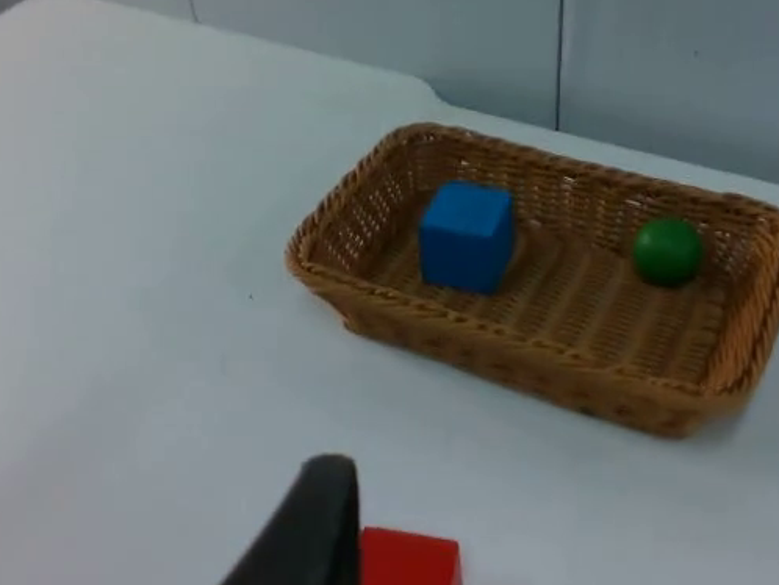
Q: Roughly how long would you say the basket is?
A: approx. 29.7 centimetres
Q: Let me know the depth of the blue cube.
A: approx. 61.4 centimetres
